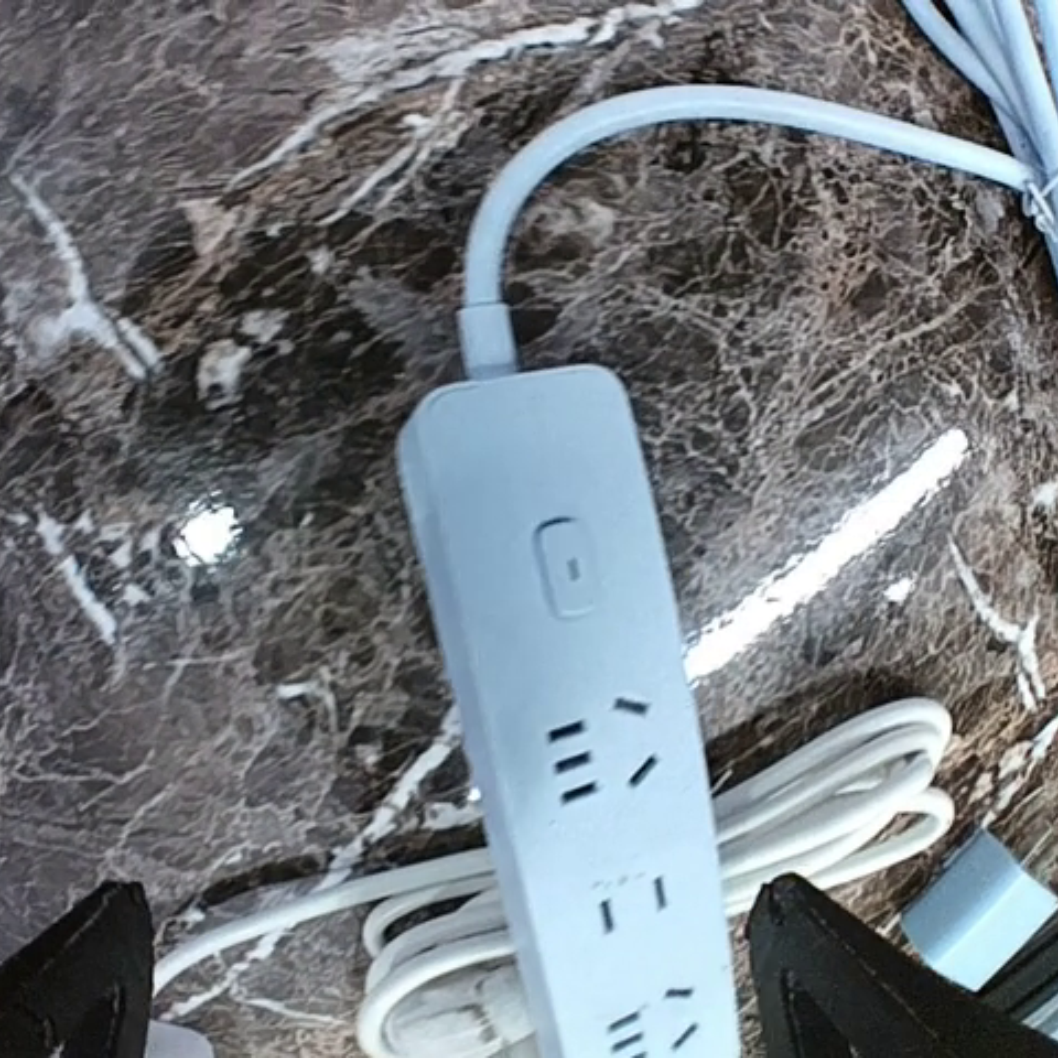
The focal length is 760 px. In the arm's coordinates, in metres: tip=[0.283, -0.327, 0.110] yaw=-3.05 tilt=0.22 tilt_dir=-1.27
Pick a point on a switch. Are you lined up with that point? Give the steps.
Switch: at (565, 549)
Going straight down, the gripper lands at: (469, 770)
Error right in the picture ≈ 0.018 m
Error up in the picture ≈ 0.040 m
Picture right, in the arm's axes = (cos(yaw), sin(yaw)) = (cos(-3.05), sin(-3.05)) = (-0.996, -0.091)
Picture up, in the arm's axes = (-sin(yaw), cos(yaw)) = (0.091, -0.996)
Move = error right × picture right + error up × picture up = 0.018 × (-0.996, -0.091) + 0.040 × (0.091, -0.996) = (-0.014, -0.041) m
Goal = tip + move = (0.283, -0.327) + (-0.014, -0.041) = (0.269, -0.368) m
Length of the move = √((-0.014)² + (-0.041)²) = 0.043 m
Lined up (within 0.02 m)? 0.043 ≥ 0.02, so no
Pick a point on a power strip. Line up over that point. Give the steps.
Power strip: at (527, 490)
Going straight down, the gripper lands at: (469, 770)
Error right in the picture ≈ 0.012 m
Error up in the picture ≈ 0.050 m
Picture right, in the arm's axes = (cos(yaw), sin(yaw)) = (cos(-3.05), sin(-3.05)) = (-0.996, -0.091)
Picture up, in the arm's axes = (-sin(yaw), cos(yaw)) = (0.091, -0.996)
Move = error right × picture right + error up × picture up = 0.012 × (-0.996, -0.091) + 0.050 × (0.091, -0.996) = (-0.007, -0.051) m
Goal = tip + move = (0.283, -0.327) + (-0.007, -0.051) = (0.276, -0.378) m
Length of the move = √((-0.007)² + (-0.051)²) = 0.051 m
Already lined up (within 0.02 m)? 0.051 ≥ 0.02, so no
